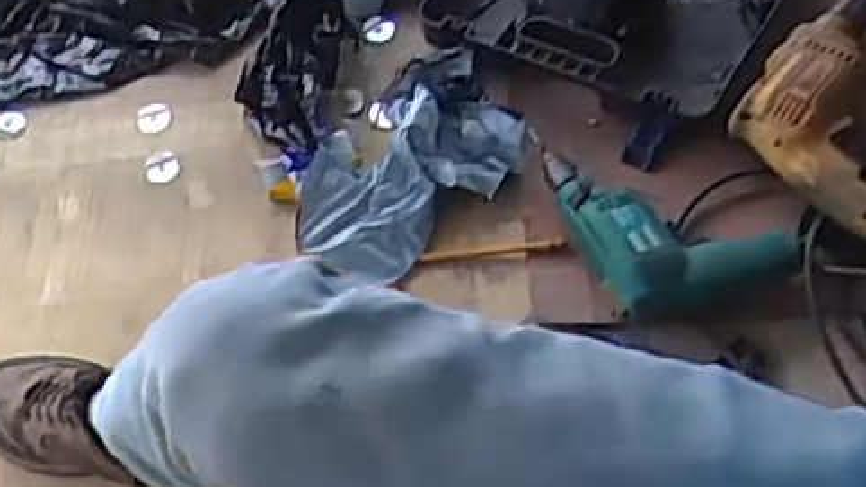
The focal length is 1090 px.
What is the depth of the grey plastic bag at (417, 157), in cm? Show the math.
Opposite edges: (303, 255), (480, 90)
True size ≈ 22.6 cm
Size in the image = √((480 − 303)² + (255 − 90)²) = 242 px
Depth = focal length × true size ÷ size in the image = 1090 × 22.6 ÷ 242 = 101.8 cm
